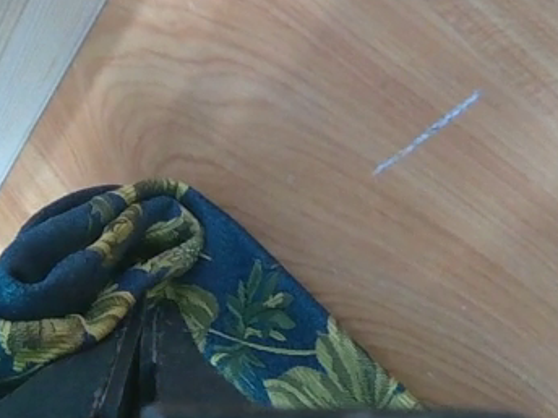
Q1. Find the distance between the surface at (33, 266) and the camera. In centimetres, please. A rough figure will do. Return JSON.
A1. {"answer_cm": 11}

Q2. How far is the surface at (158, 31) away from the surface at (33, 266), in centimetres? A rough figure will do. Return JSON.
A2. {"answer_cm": 6}

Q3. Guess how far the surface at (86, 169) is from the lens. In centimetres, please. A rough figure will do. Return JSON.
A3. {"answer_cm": 17}

